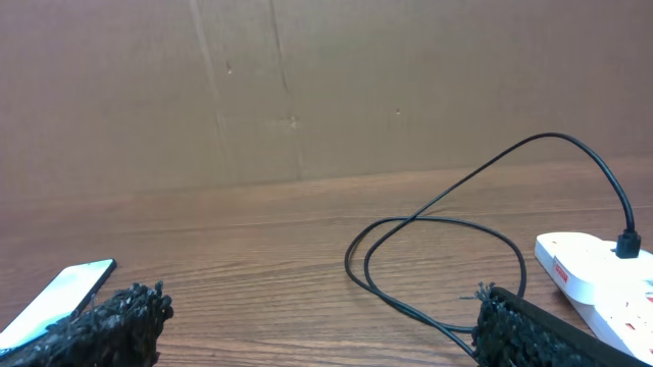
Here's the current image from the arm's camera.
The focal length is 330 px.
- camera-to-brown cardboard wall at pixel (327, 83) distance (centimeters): 57.3
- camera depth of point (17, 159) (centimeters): 72.4
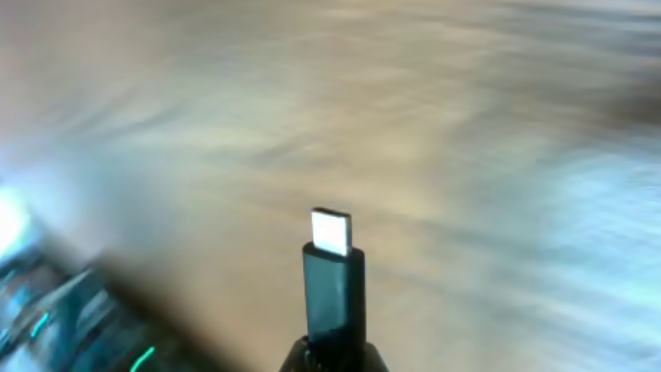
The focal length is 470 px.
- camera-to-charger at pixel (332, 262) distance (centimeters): 8.0
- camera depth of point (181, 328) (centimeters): 36.5
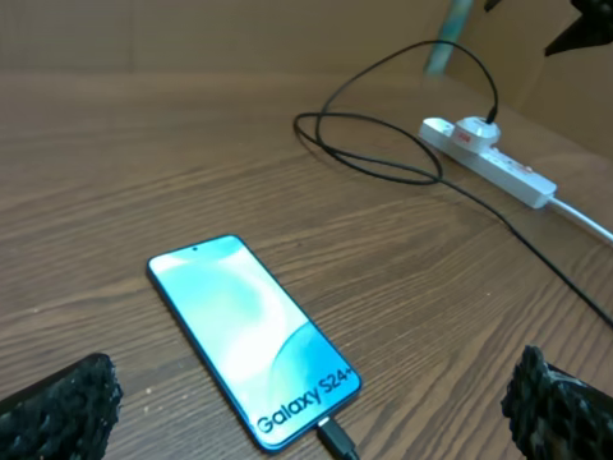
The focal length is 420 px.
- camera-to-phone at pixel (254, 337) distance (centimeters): 26.5
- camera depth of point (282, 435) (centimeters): 22.1
